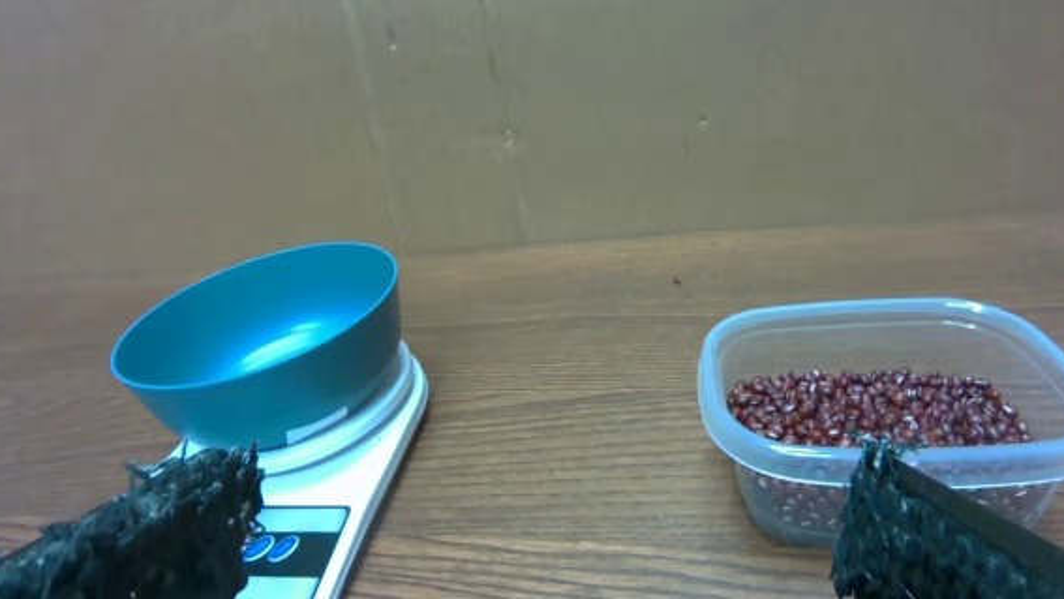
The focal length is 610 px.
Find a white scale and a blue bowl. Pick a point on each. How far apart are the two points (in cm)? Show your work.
White scale: at (329, 474), depth ~ 34.2 cm
Blue bowl: at (233, 342), depth ~ 42.9 cm
Difference in the image plane ~ 11.8 cm
Depth difference = 42.9 - 34.2 = 8.7 cm
Total distance = sqrt(difference in the image plane**2 + depth difference**2) = sqrt(11.8**2 + 8.7**2) = 14.7 cm
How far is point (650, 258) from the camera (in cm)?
58.1
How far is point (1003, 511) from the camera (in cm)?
24.8
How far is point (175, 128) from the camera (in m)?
0.671
